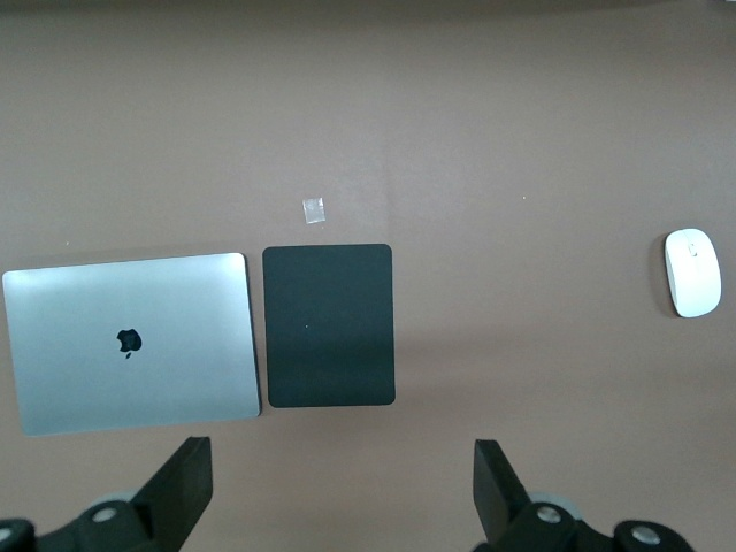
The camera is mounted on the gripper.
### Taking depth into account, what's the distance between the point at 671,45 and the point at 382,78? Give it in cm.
36.1cm.

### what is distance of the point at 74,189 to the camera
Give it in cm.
55.3cm.

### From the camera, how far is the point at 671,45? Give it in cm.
54.9cm.

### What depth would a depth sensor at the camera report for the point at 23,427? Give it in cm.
56.7cm.

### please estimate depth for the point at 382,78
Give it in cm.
54.9cm.

